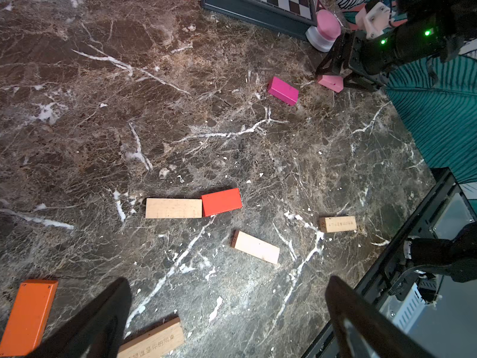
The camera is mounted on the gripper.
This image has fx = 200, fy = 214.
The distance between the lens and the magenta block located at [280, 90] is thirty-nine centimetres.
To center the magenta block located at [280, 90] on the tool axis, the gripper moves ten centimetres right and five centimetres up.
Centering the tool tip on the orange block located at [35, 295] calls for a sideways translation of twenty centimetres left.
Moving straight along its axis, the tool tip reaches the level of the red block located at [220, 202] after nineteen centimetres.
Projected onto the approach axis, the distance from the fingertips to the orange block located at [35, 295] comes to seven centimetres.
